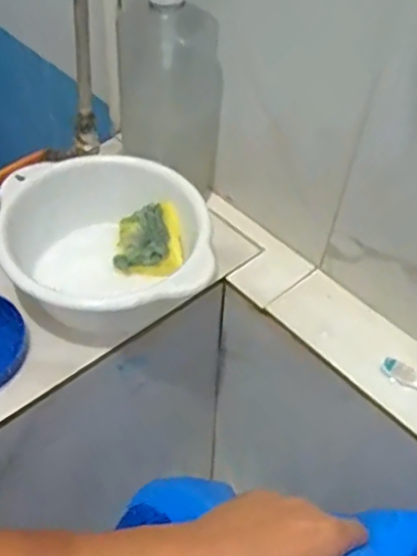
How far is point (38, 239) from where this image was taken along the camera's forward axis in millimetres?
676

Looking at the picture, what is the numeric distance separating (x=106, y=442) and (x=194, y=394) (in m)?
0.122

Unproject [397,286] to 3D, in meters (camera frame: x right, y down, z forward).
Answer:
(0.180, 0.012, 0.636)

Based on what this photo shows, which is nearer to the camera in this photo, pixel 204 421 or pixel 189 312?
pixel 189 312

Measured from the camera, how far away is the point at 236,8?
24.81 inches

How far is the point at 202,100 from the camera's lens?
688mm

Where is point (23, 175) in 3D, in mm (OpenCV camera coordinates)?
(-191, -101, 658)

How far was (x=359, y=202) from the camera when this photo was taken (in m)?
0.622

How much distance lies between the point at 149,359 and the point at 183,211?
0.508 ft

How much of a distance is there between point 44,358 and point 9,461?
0.358 feet

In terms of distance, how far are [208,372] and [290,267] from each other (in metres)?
0.153

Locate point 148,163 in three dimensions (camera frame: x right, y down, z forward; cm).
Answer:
(-6.4, -11.3, 67.9)

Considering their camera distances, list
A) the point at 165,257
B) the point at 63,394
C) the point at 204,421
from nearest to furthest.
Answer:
the point at 63,394 → the point at 165,257 → the point at 204,421

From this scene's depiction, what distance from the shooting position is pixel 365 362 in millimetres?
619

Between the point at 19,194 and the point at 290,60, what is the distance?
0.294 m

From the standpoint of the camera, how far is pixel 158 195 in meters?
0.700

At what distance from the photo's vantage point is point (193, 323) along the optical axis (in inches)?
26.77

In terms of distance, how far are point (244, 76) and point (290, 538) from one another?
1.559 feet

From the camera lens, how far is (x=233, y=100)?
0.691 m

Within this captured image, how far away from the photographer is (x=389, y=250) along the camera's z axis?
0.621m

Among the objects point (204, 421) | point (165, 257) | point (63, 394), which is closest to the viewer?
point (63, 394)

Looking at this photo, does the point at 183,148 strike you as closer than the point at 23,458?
No

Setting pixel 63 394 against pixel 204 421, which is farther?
pixel 204 421
